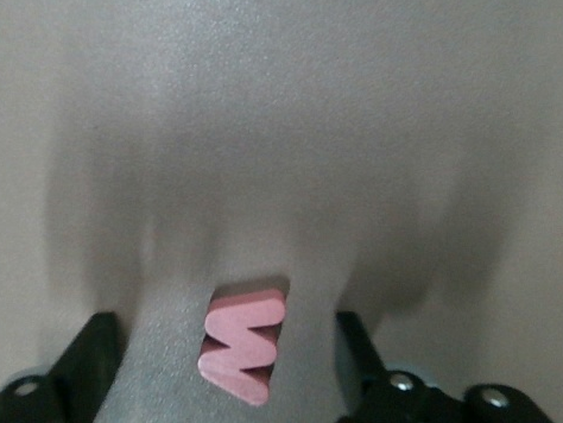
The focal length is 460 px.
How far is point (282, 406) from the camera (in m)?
0.152
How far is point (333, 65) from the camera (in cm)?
13.9
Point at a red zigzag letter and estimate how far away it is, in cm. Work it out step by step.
Position in the image: (244, 343)
Endpoints: (230, 392), (249, 294)
Apparent size = √((249 - 230)² + (392 - 294)²) = 100 px
True size ≈ 3.1 cm
Depth = focal length × true size / apparent size = 460 × 3.1 / 100 = 14.3 cm
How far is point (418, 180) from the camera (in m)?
0.142
